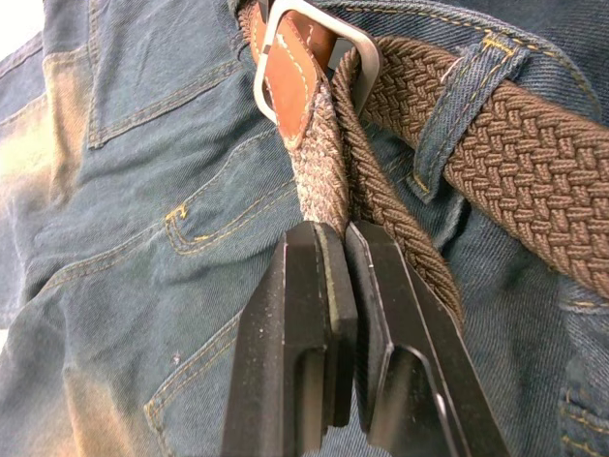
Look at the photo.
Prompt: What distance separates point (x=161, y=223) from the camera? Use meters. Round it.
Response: 0.22 metres

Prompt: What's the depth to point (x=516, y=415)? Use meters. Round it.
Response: 0.12 metres

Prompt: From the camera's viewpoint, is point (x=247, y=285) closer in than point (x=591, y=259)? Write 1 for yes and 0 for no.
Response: 0

